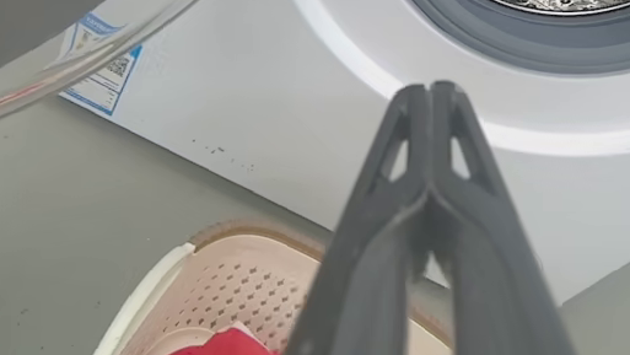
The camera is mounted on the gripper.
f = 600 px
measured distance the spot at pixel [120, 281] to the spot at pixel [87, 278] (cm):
2.7
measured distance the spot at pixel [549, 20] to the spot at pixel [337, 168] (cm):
25.4
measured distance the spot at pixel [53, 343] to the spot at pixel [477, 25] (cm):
43.0
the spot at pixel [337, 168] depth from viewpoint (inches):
24.5
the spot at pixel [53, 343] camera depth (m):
0.562
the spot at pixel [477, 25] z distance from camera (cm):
48.6
